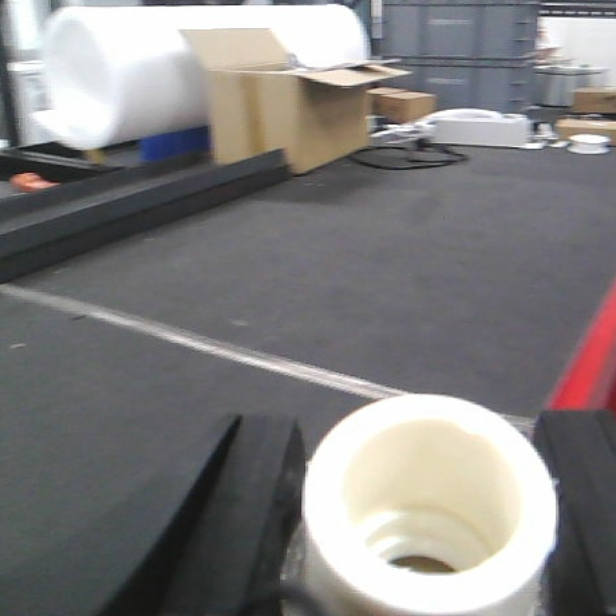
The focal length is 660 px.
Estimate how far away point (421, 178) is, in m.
1.691
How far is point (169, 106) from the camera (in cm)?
170.7
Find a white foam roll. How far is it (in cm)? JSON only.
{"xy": [423, 482], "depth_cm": 11.0}
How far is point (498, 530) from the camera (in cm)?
10.2
